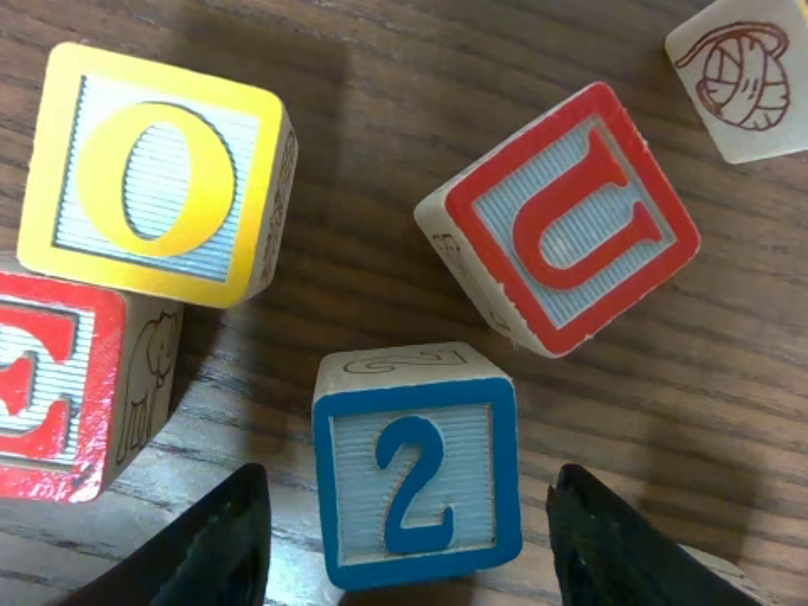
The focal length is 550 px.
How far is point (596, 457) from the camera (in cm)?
11.4
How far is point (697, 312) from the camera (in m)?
0.113
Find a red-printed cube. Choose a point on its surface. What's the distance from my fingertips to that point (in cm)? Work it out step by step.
Where the fingertips would meet: pixel (401, 497), depth ≈ 9.5 cm
Red-printed cube: pixel (561, 233), depth ≈ 7.8 cm
Forward = object depth − fingertip depth = 7.8 − 9.5 = -1.7 cm
Right of the fingertips ≈ 2.3 cm
Down from the fingertips ≈ -4.4 cm
Straight-line distance = √(forward² + right² + down²) = √((-1.7)² + 2.3² + (-4.4)²) = 5.2 cm
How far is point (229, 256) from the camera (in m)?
0.072
